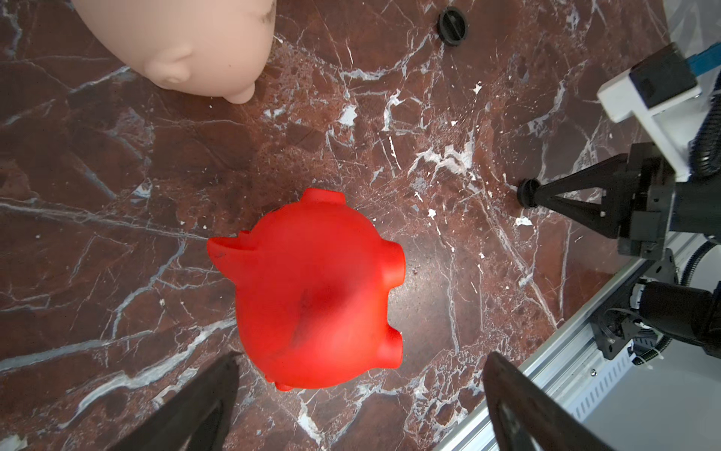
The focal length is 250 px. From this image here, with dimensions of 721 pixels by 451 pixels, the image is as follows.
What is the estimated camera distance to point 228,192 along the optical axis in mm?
205

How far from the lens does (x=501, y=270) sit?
30.3 cm

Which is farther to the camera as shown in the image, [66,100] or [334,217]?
[66,100]

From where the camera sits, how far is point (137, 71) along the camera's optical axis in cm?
13.7

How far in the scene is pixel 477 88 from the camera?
284mm

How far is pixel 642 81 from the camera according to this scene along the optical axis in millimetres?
190

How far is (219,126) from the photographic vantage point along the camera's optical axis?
0.202 meters

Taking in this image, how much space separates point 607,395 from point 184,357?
0.549 metres

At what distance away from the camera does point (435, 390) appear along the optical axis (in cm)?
27.6

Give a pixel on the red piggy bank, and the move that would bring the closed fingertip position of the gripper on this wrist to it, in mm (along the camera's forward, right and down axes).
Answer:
(316, 288), offset (35, -22, -20)

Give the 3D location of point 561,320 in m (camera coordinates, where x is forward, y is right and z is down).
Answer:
(0.339, 0.273, 0.120)

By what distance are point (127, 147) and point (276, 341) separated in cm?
17.4

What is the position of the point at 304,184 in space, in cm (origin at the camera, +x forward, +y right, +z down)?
(22.5, -4.8, -3.4)

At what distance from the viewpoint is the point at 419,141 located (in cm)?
26.2

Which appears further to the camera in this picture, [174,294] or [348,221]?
[174,294]

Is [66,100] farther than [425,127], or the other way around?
[425,127]

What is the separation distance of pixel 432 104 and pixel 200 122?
0.711 ft

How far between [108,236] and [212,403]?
0.567 ft
